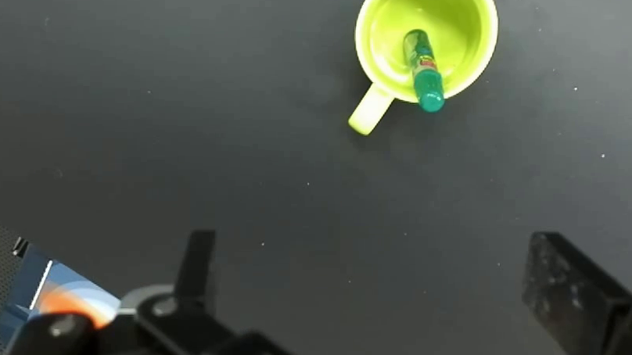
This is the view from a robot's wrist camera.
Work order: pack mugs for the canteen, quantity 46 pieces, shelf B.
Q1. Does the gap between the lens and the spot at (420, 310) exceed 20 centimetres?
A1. yes

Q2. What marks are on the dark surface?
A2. The dark surface has small, scattered pale specks.

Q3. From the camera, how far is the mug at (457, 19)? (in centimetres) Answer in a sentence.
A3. The distance between the camera and the mug at (457, 19) comes out to 44.5 centimetres.

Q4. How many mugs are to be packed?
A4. 46 pieces

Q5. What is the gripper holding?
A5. The gripper isn't holding anything between its fingers.

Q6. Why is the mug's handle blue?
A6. The mug's handle isn't blue; it is yellow-green.

